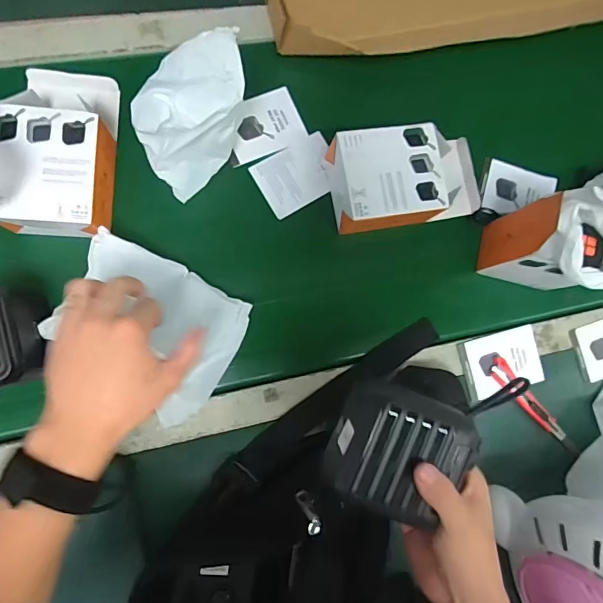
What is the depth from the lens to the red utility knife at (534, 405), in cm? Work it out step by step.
Opposite edges: (493, 357), (575, 455)
True size parallel to the image plane ≈ 15.1 cm
Size in pixels = √((575 - 493)² + (455 - 357)²) = 128 px
Focal length ≈ 430 px
Distance from the camera = focal length × true size / size in pixels = 430 × 15.1 / 128 = 50.7 cm
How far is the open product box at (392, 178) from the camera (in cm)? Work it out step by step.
Opposite edges: (330, 185), (472, 163)
True size parallel to the image plane ≈ 16.6 cm
Size in pixels = √((472 - 330)² + (185 - 163)²) = 144 px
Distance from the camera = focal length × true size / size in pixels = 430 × 16.6 / 144 = 49.6 cm
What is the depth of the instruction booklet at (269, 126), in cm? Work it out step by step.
Opposite edges: (231, 159), (307, 130)
True size parallel to the image plane ≈ 9.5 cm
Size in pixels = √((307 - 231)² + (159 - 130)²) = 81 px
Distance from the camera = focal length × true size / size in pixels = 430 × 9.5 / 81 = 50.4 cm
